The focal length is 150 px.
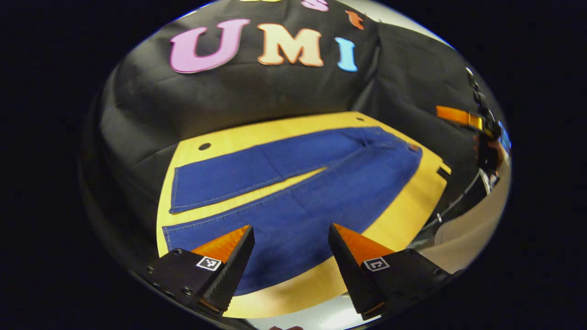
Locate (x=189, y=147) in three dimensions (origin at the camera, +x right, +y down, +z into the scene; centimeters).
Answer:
(-38.9, -9.0, 44.4)

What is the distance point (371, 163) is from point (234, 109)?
1.801ft

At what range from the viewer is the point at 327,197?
0.29 m

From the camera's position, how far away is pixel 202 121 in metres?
0.48

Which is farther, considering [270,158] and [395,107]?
[395,107]

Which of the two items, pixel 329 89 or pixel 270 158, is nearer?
pixel 270 158

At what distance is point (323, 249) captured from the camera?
0.20 metres

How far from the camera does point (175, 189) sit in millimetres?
277

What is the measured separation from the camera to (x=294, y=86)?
0.56 meters

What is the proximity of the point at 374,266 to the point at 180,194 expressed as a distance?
0.38 m

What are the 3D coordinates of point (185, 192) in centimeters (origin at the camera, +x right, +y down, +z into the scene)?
(-25.5, 6.4, 27.5)

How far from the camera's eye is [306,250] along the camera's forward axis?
0.20 m

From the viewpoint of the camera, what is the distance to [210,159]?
384 mm

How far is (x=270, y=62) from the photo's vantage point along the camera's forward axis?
0.43 m

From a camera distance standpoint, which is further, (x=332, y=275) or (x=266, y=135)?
(x=266, y=135)

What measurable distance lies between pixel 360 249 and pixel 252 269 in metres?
0.17

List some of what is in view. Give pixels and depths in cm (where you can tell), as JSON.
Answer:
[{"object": "waist", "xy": [403, 146]}, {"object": "yellow wooden desk", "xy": [403, 215], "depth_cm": 23.6}, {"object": "jeans", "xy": [298, 192], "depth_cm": 29.7}, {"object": "cuffs", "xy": [173, 197], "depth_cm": 25.6}]

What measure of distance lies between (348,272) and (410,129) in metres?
1.02
